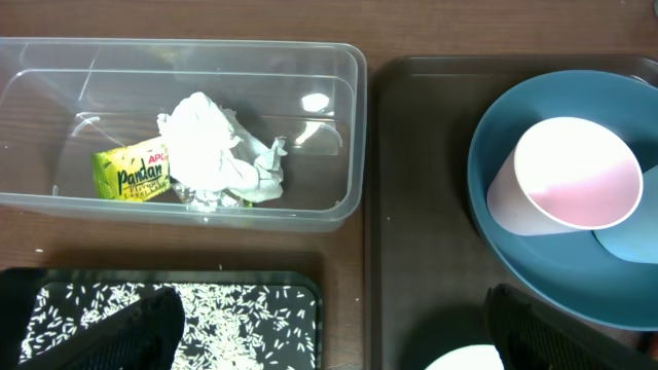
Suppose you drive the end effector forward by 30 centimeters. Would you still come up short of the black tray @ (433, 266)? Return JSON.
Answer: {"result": false}
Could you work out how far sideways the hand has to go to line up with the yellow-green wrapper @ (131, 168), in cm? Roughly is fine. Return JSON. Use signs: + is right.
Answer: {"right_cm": -19}
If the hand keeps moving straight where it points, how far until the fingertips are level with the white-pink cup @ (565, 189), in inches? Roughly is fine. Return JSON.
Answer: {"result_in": 6}
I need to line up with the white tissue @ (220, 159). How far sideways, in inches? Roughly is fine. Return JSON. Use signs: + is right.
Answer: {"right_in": -3}
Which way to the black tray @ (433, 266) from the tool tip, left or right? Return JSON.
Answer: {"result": "right"}
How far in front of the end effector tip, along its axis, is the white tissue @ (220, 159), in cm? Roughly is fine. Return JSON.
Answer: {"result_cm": 16}
